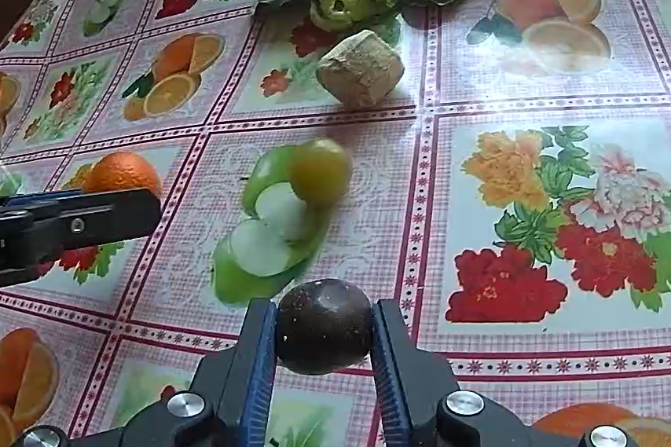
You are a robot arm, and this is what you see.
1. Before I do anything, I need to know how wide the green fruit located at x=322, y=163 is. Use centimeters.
It measures about 2.5 cm.
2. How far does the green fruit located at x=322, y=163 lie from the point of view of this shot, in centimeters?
It's about 19.5 cm away.
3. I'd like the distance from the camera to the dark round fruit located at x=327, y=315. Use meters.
The depth is 0.115 m.
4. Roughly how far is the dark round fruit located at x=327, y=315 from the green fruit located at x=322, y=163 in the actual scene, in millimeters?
I'd say 90 mm.
